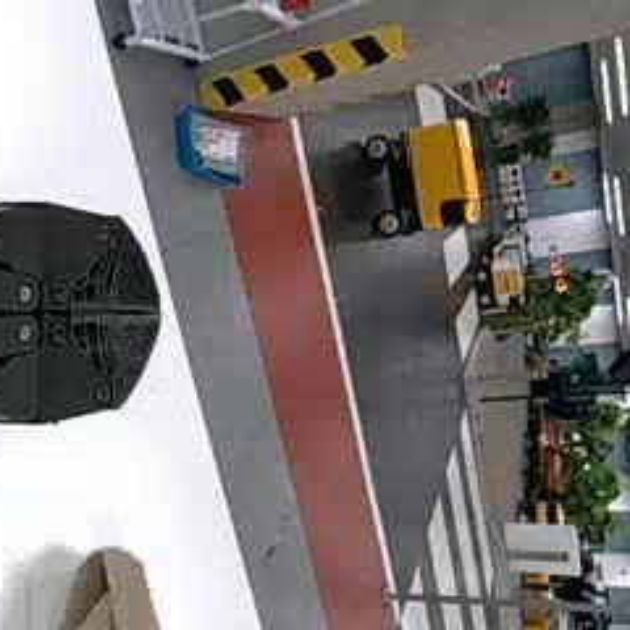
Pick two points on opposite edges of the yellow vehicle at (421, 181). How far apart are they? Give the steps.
Real size ≈ 69.1 cm
Endpoints: (413, 130), (430, 229)
Size in pixels = √((430 − 413)² + (229 − 130)²) = 100 px
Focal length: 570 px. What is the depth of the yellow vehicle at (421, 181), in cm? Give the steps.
Depth = focal length × real size ÷ size in pixels = 570 × 69.1 ÷ 100 = 393.9 cm
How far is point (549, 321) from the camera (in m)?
8.677
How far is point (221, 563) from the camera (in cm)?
62.5
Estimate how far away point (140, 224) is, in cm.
56.9
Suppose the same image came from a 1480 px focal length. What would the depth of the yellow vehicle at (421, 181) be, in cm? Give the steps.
Depth = focal length × real size ÷ size in pixels = 1480 × 69.1 ÷ 100 = 1022.7 cm
